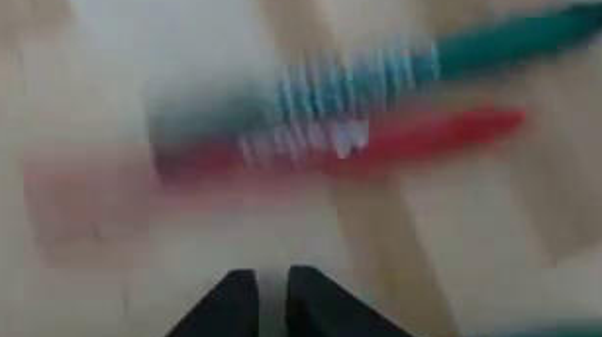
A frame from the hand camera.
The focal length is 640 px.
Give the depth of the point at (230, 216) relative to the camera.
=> ~11.5 centimetres.
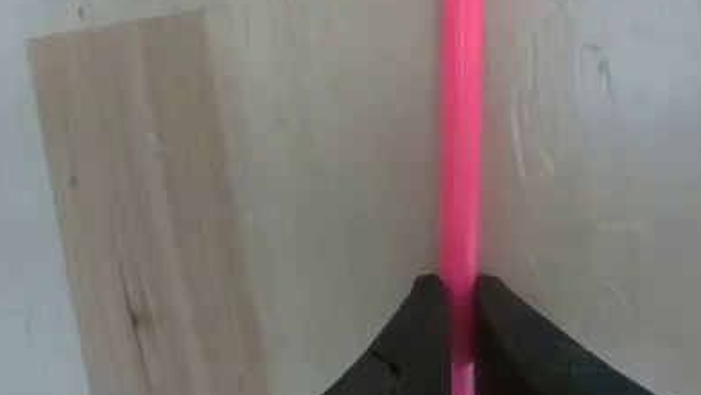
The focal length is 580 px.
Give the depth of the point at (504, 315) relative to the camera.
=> ~8.6 centimetres.
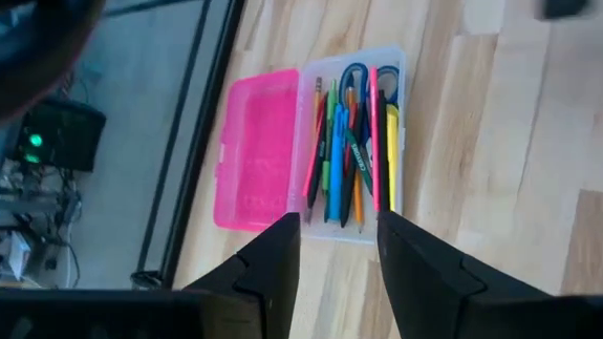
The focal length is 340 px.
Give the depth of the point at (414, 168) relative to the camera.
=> ~36.4 centimetres.
